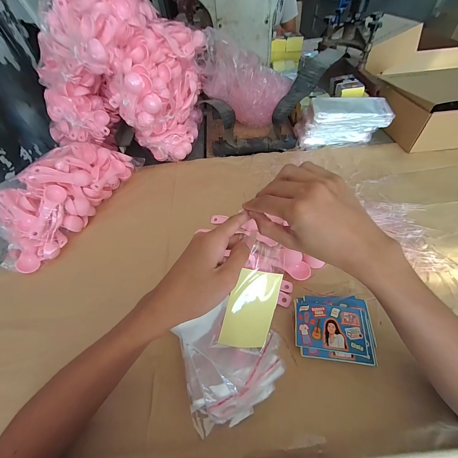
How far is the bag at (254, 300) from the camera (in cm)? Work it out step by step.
Edges: (257, 262), (234, 347)
True span ≈ 10.2 cm
Span in pixels = sqrt((257 - 234)^2 + (347 - 262)^2) = 88 px
Focal length ≈ 230 px
Depth = focal length * true span / span in pixels = 230 * 10.2 / 88 = 26.7 cm
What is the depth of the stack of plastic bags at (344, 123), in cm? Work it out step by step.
Edges: (294, 126), (395, 116)
True span ≈ 27.5 cm
Span in pixels = sqrt((395 - 294)^2 + (126 - 116)^2) = 101 px
Depth = focal length * true span / span in pixels = 230 * 27.5 / 101 = 62.6 cm
